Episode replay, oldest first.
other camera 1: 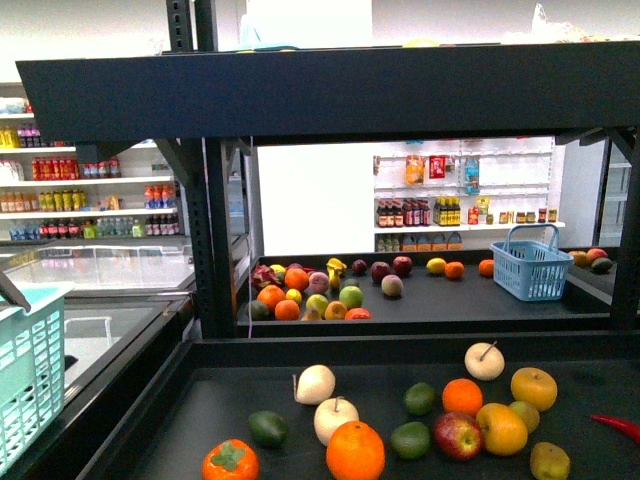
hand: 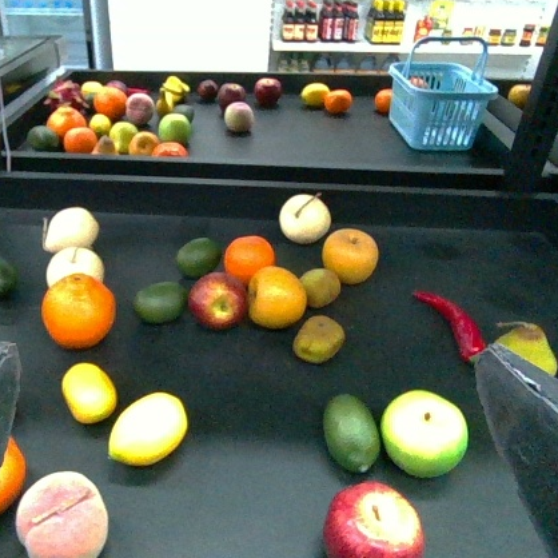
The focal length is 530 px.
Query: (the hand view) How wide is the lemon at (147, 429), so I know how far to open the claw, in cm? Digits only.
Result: 6.5
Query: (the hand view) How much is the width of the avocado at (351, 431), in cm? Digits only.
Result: 5.9
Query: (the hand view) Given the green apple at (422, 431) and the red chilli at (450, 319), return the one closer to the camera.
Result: green apple
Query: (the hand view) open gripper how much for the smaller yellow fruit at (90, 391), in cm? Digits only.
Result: 5.8
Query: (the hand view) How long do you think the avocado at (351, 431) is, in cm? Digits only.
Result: 8.6
